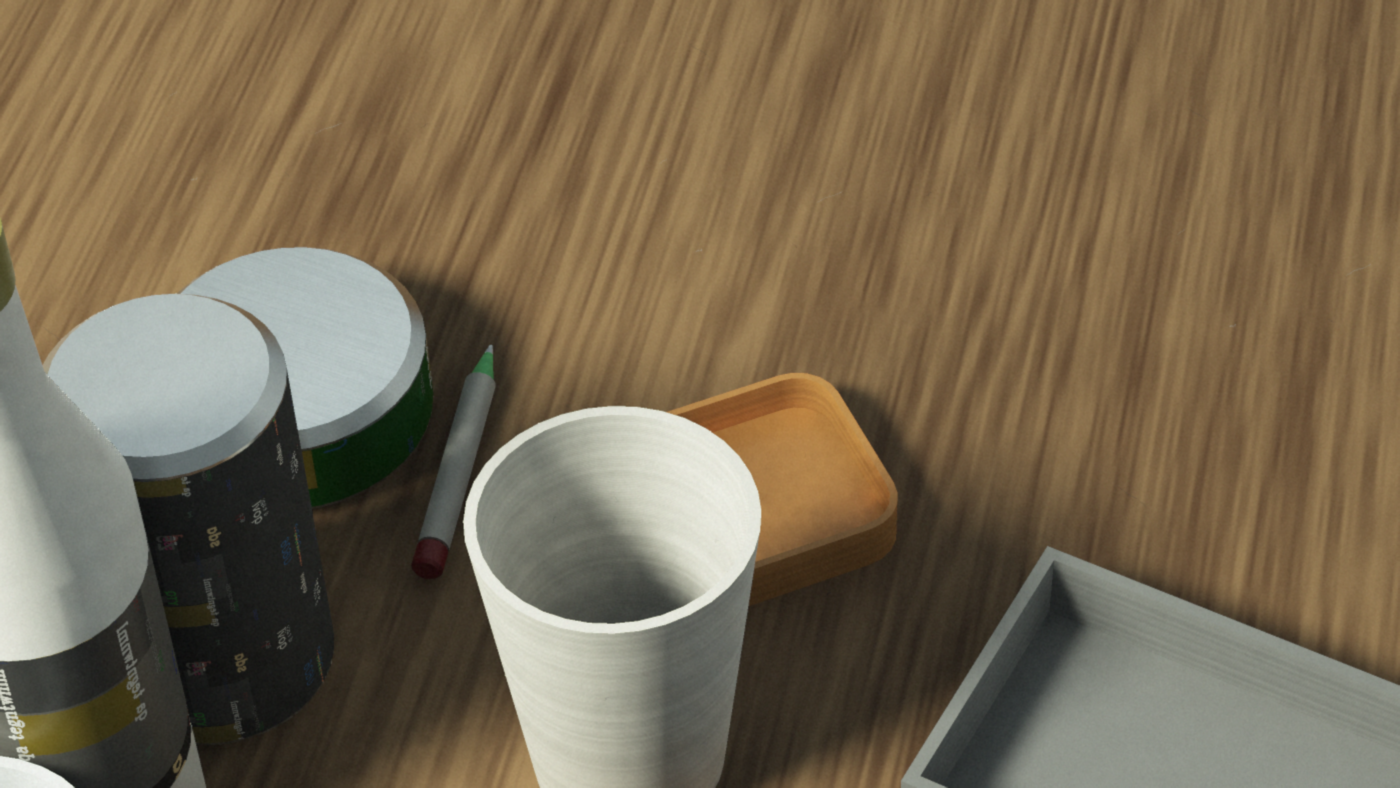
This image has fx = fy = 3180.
Distance of the spot at column 66, row 762 from the lens? Use inches. No need to be exact.
32 in
Judge whether the cup at column 615, row 558 lies more than 60 in away from the camera. (yes/no)
no
Depth of the can at column 213, row 499 from the viewer? Use inches. No need to be exact.
32 in
